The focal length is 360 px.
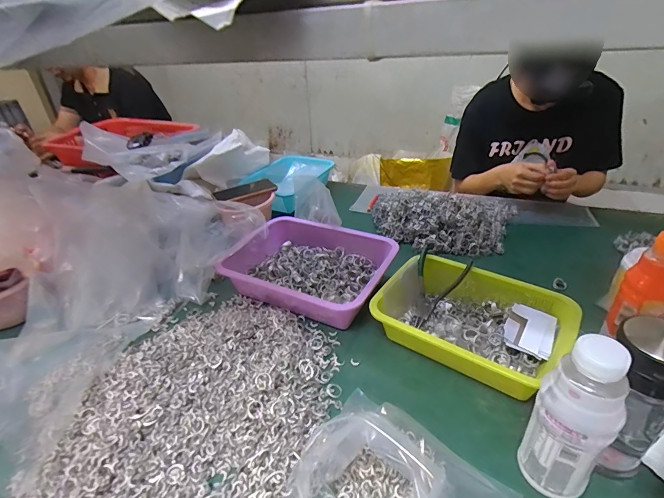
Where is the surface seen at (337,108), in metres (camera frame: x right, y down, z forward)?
(0.031, -0.738, 1.912)

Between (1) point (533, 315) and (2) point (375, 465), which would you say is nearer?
(2) point (375, 465)

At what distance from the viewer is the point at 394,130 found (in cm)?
187.1

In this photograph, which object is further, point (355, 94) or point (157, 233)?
point (355, 94)

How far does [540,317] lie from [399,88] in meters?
1.484

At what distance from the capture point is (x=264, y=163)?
1.074 metres

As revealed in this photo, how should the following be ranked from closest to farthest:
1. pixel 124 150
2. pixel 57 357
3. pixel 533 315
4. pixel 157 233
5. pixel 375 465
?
pixel 375 465 < pixel 533 315 < pixel 57 357 < pixel 157 233 < pixel 124 150

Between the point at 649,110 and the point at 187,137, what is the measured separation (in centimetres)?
172.5

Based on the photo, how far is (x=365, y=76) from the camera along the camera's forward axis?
5.844 feet

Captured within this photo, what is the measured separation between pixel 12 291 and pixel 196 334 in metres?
0.360

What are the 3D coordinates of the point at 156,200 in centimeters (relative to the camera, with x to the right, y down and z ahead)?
(-38.0, -10.5, 78.6)

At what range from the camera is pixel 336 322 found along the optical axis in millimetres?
591

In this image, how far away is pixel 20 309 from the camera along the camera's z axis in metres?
0.680

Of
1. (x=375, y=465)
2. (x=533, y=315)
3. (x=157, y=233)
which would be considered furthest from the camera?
(x=157, y=233)

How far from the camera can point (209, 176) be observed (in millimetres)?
962

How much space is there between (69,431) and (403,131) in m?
1.765

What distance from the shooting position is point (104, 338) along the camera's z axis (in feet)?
2.037

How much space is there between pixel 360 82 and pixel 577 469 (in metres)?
1.796

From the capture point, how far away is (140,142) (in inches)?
36.95

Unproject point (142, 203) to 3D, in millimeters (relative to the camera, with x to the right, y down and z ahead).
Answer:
(-410, -98, 786)

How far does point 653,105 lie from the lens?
141.7 centimetres

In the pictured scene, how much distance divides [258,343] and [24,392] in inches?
13.97
